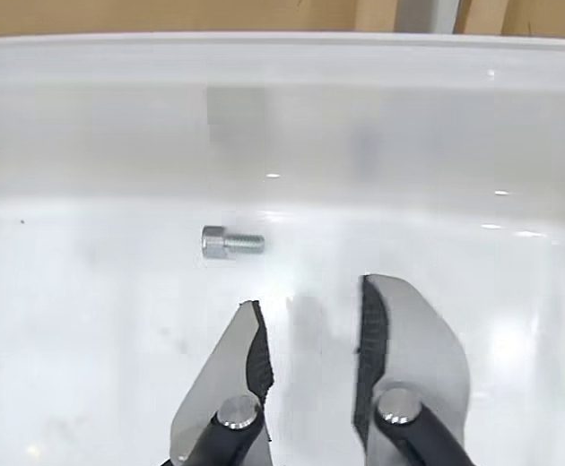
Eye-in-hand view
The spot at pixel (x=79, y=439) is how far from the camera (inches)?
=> Approximately 7.1 in.
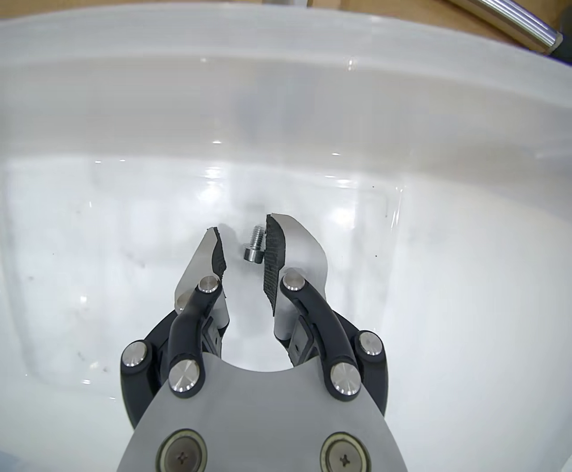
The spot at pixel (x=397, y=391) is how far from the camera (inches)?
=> Approximately 6.1 in.
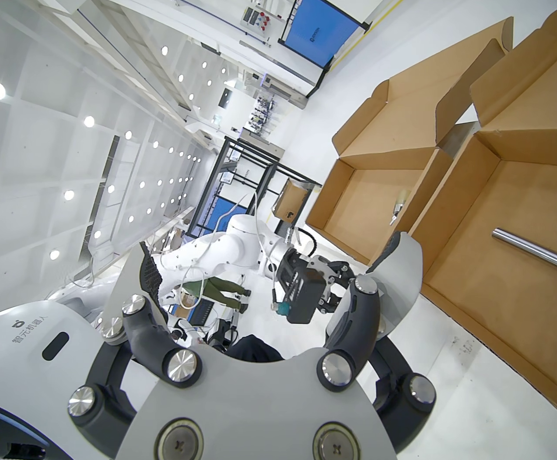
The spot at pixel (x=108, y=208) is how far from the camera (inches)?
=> Approximately 164.0 in.
